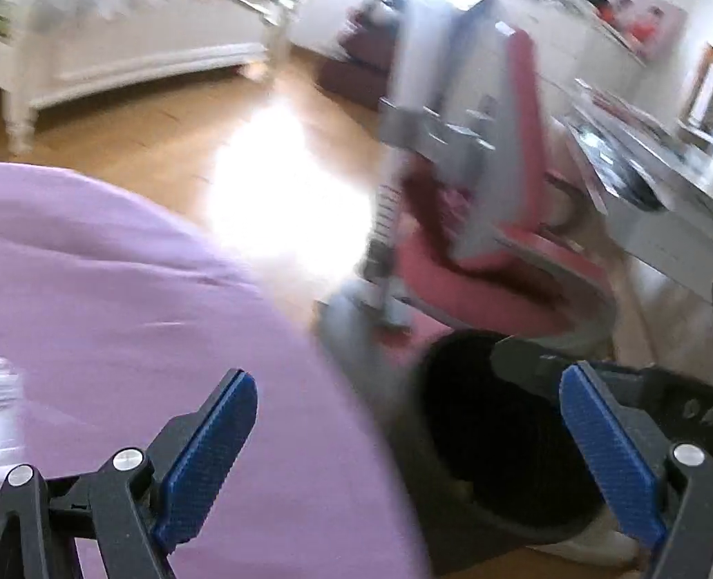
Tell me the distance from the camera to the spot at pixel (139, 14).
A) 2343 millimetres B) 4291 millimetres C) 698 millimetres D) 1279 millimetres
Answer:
D
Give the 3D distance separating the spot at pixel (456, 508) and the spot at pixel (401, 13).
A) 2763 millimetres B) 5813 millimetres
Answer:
A
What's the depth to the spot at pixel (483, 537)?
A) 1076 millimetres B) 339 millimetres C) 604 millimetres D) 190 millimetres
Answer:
B
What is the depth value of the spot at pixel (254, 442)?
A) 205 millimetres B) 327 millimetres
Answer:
A
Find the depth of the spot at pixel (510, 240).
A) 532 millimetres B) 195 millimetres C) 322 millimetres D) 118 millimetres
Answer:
A
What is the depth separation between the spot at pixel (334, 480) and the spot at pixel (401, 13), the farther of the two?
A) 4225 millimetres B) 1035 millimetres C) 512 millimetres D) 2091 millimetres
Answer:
D
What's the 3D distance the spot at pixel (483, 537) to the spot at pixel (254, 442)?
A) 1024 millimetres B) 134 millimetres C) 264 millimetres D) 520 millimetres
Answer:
C
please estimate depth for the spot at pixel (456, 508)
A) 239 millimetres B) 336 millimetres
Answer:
B
